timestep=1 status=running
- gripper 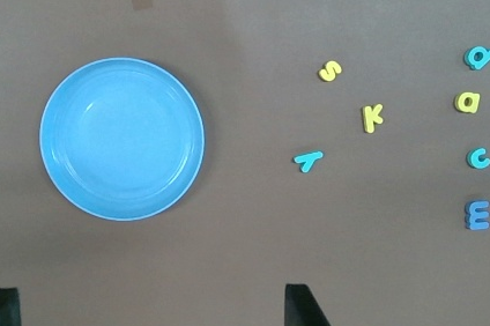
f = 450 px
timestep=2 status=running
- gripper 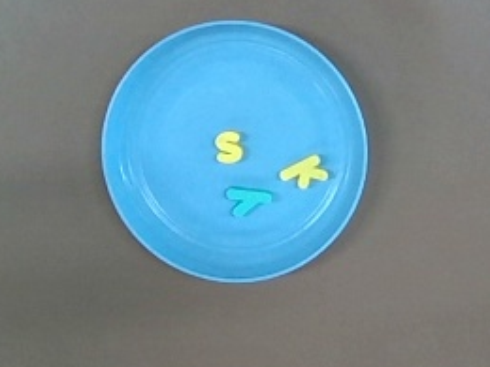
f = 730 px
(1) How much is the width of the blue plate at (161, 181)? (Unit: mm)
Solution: About 198 millimeters.
